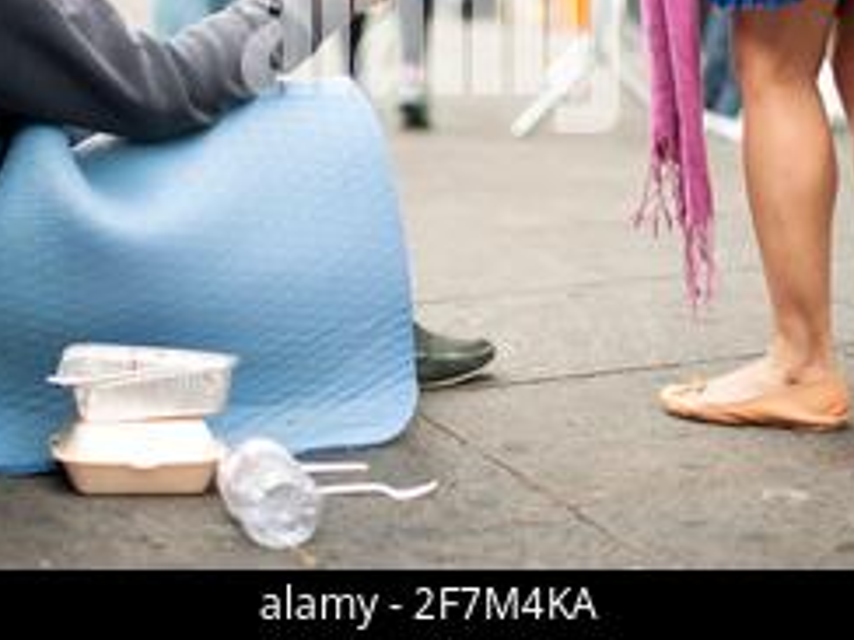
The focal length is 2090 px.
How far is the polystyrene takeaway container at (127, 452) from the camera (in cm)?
269.1
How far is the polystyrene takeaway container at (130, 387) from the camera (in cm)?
270.9
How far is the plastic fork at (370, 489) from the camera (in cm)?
273.8
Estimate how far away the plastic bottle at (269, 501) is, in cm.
251.2
